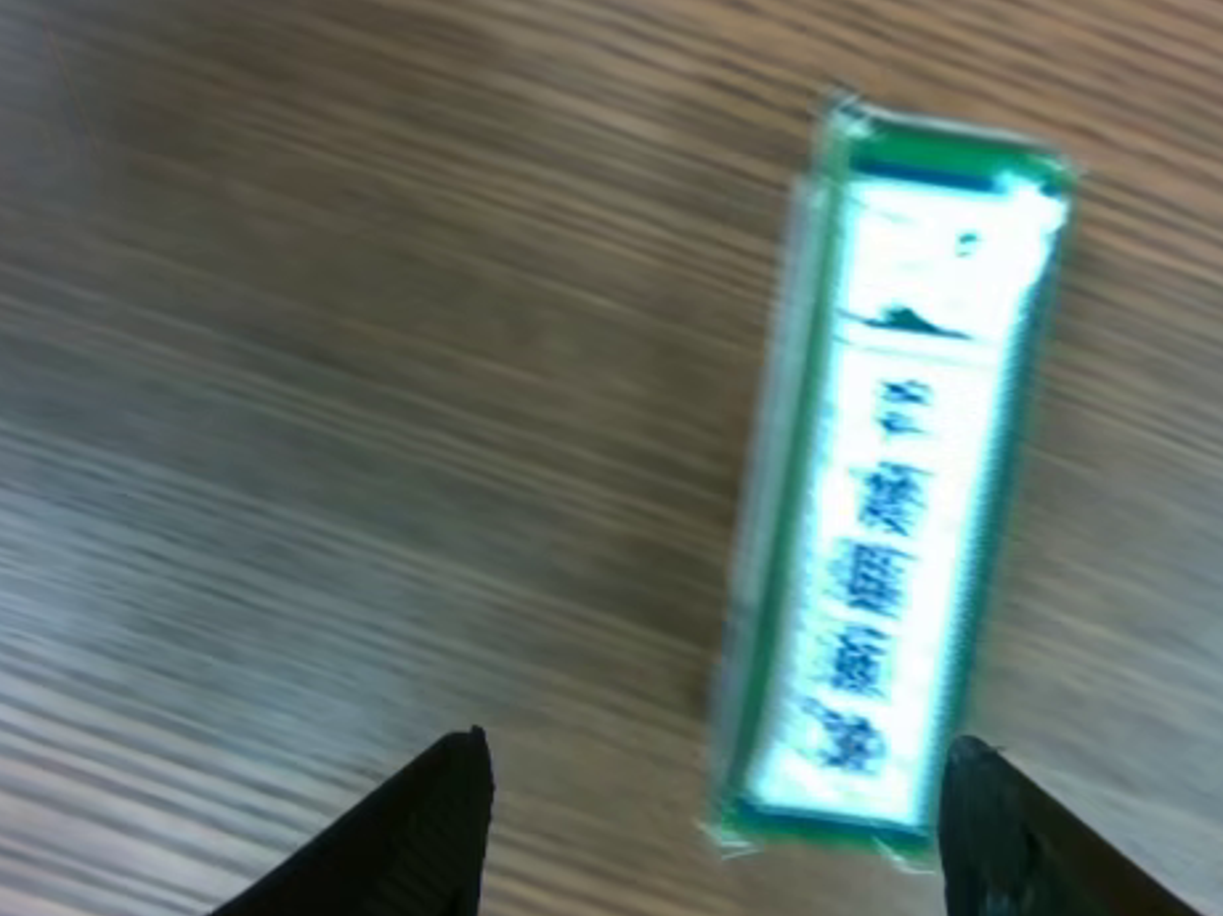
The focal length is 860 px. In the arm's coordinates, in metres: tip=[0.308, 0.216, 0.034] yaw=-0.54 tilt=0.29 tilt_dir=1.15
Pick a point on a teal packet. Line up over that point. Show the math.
Teal packet: at (929, 205)
Going straight down, the gripper lands at: (724, 631)
Gap right in the image: about 0.025 m
Gap up in the image: about 0.063 m
Image right, in the arm's axes = (cos(yaw), sin(yaw)) = (cos(-0.54), sin(-0.54)) = (0.858, -0.514)
Image up, in the arm's axes = (-sin(yaw), cos(yaw)) = (0.514, 0.858)
Move = gap right * image right + gap up * image up = 0.025 * (0.858, -0.514) + 0.063 * (0.514, 0.858) = (0.054, 0.041) m
New position = tip + move = (0.308, 0.216) + (0.054, 0.041) = (0.362, 0.257) m
Length of the move = sqrt(0.054^2 + 0.041^2) = 0.068 m
Lined up before the move (within 0.02 m)? 0.068 >= 0.02, so no
